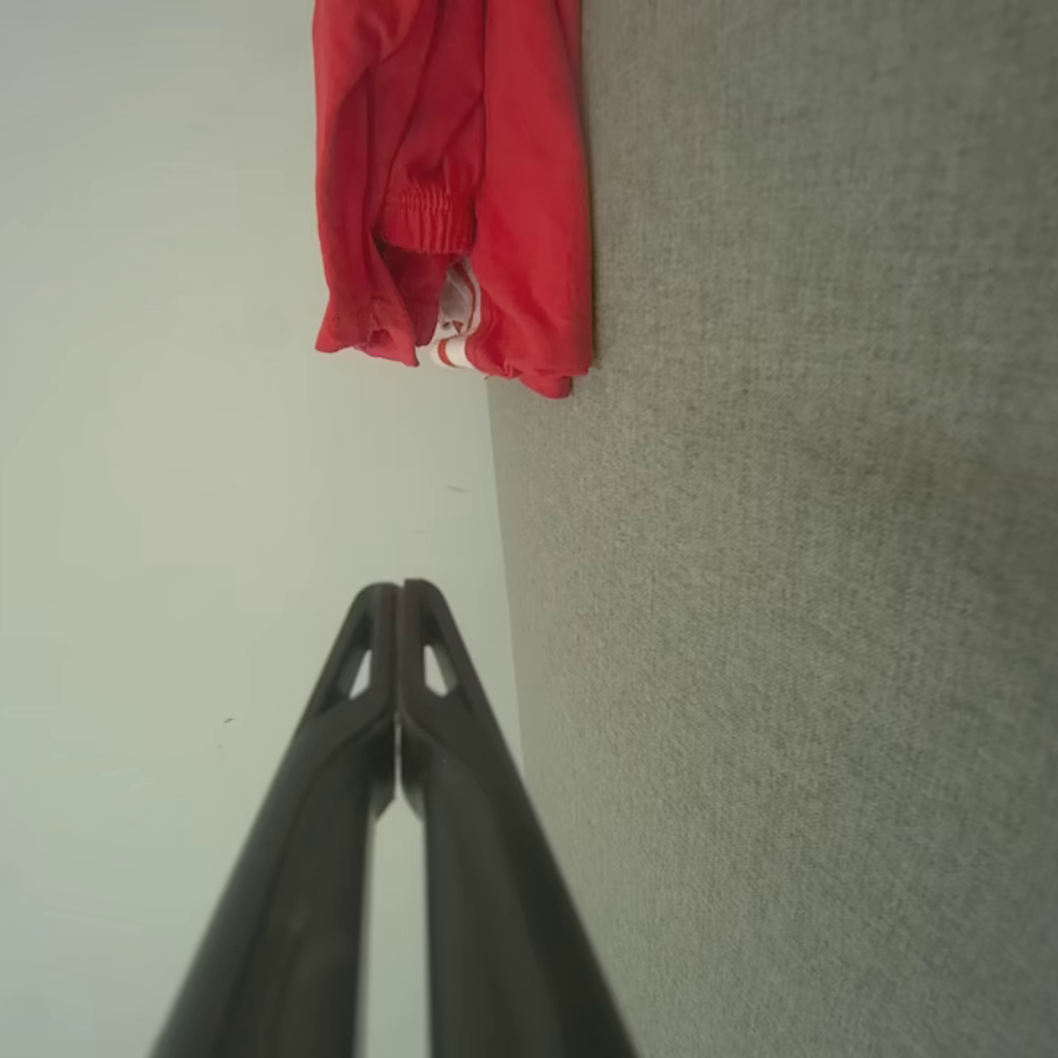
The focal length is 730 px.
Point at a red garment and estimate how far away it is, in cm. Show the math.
Position in the image: (447, 75)
Edges: (317, 200), (586, 196)
Apparent size = √((586 - 317)² + (200 - 196)²) = 269 px
Physical size ≈ 7.4 cm
Depth = focal length · physical size / apparent size = 730 · 7.4 / 269 = 20.1 cm
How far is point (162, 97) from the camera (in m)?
0.429
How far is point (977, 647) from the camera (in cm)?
10.5
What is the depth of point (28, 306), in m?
0.465
